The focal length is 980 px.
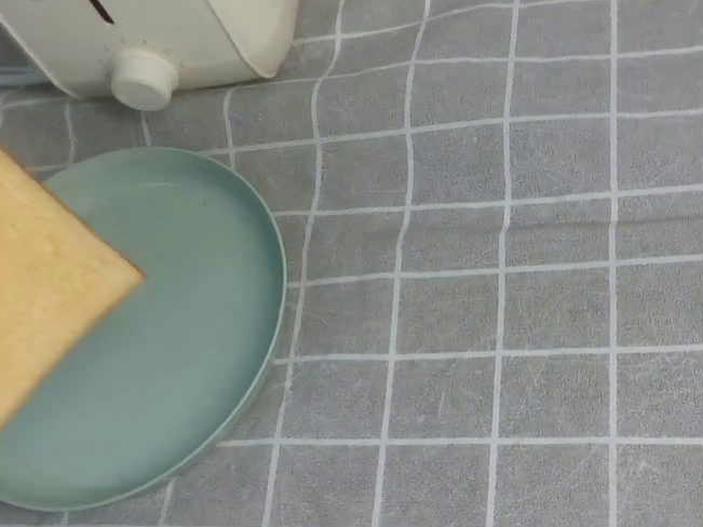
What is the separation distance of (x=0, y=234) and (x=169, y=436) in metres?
0.127

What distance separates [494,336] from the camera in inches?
16.71

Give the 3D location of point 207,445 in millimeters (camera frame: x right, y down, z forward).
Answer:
(-63, 80, 430)

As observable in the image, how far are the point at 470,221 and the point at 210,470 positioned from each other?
16.4 centimetres

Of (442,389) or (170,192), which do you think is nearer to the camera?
(442,389)

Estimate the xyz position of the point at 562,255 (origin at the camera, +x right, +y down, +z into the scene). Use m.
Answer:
(0.093, -0.004, 0.430)

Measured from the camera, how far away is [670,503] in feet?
1.196

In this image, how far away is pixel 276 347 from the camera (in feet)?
1.461

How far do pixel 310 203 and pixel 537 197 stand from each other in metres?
0.115

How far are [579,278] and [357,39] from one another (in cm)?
19.3

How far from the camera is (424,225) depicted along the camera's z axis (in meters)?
0.465

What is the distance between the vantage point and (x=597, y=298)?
41.5 centimetres

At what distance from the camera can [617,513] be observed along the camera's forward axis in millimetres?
370

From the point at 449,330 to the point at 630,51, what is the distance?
16.4 centimetres

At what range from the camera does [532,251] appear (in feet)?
1.432

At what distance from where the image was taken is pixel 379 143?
1.615 ft

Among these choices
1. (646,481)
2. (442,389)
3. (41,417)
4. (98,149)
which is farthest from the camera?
(98,149)

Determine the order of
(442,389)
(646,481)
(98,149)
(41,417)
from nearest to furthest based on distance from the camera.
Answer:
(646,481) → (442,389) → (41,417) → (98,149)

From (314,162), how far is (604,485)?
0.223 meters

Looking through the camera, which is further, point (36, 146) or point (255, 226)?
point (36, 146)

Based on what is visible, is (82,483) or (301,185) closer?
(82,483)

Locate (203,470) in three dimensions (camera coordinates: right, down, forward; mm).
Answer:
(-66, 93, 440)

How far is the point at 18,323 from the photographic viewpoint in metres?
0.375
